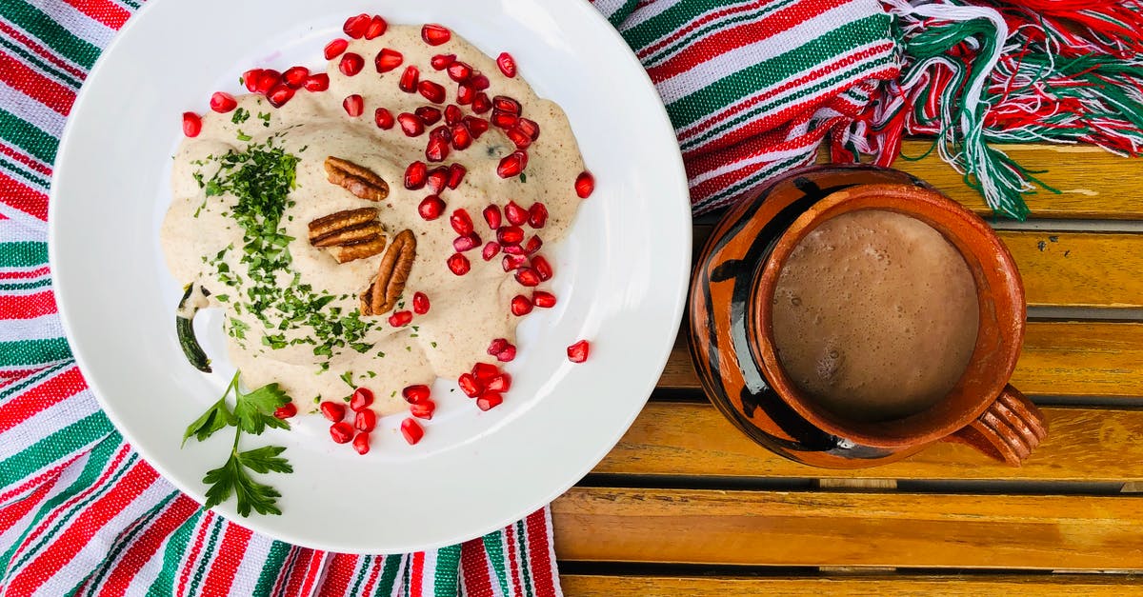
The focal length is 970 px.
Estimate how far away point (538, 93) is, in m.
0.396
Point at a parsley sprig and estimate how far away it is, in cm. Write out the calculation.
Pixel: (250, 460)
Edge pixels: (239, 373), (244, 516)
Span in the image = √((244 - 239)² + (516 - 373)²) = 143 px
True span ≈ 5.9 cm
Distance from the camera = focal length × true span / span in the image = 970 × 5.9 / 143 = 40.0 cm
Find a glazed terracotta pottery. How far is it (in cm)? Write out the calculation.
Pixel: (772, 388)
Edge pixels: (696, 266), (1042, 416)
Span in the image = √((1042 - 696)² + (416 - 266)²) = 377 px
True span ≈ 13.5 cm
Distance from the camera = focal length × true span / span in the image = 970 × 13.5 / 377 = 34.7 cm
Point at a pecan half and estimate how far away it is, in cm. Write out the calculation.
Pixel: (390, 276)
Edge pixels: (370, 314), (411, 231)
Span in the image = √((411 - 370)² + (314 - 231)²) = 93 px
True span ≈ 3.6 cm
Distance from the camera = focal length × true span / span in the image = 970 × 3.6 / 93 = 37.5 cm
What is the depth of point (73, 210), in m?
0.388
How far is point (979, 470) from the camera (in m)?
0.448
